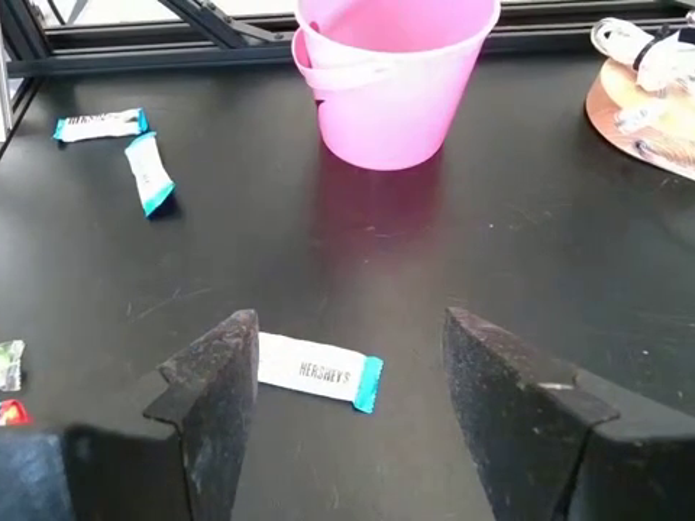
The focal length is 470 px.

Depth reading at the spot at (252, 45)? Roughly 488 mm
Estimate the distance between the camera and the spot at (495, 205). Roughly 382 mm
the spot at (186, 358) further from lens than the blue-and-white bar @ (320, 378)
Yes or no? No
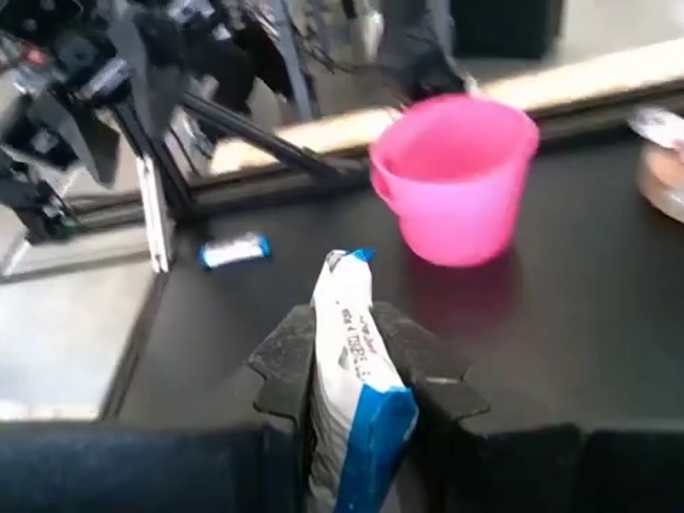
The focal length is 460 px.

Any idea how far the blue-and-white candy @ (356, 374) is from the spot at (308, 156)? Roughly 557 mm
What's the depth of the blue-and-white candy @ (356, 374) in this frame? Roughly 75 mm
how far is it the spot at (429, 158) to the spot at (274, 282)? Roughly 220 mm
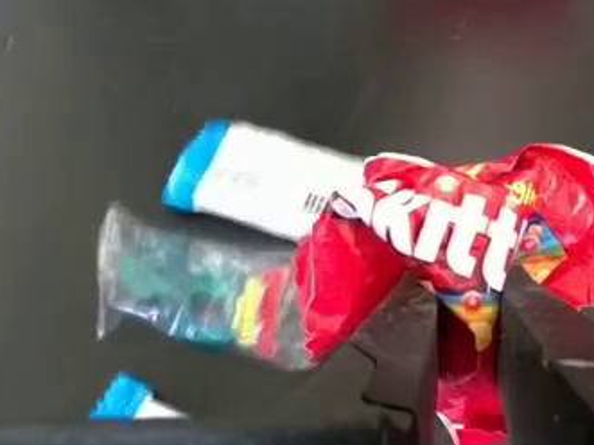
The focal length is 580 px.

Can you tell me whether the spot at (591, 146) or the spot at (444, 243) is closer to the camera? The spot at (444, 243)
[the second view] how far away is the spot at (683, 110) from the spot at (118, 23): Roughly 604 mm
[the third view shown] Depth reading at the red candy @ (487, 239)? Roughly 91 mm
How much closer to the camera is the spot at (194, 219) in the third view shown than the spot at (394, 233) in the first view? 157 mm
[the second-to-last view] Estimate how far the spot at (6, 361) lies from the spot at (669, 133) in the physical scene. Roughly 2109 mm
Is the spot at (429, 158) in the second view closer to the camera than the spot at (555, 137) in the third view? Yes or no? No
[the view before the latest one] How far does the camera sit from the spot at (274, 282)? Roughly 528 mm
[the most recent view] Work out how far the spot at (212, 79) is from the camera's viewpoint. Roughly 228 mm
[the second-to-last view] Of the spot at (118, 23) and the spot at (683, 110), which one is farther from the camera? The spot at (683, 110)
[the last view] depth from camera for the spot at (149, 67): Roughly 232 mm
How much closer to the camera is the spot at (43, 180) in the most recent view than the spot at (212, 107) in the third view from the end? 239 mm
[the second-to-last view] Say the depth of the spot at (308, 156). Roughly 609 mm
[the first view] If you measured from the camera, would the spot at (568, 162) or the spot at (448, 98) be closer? The spot at (448, 98)
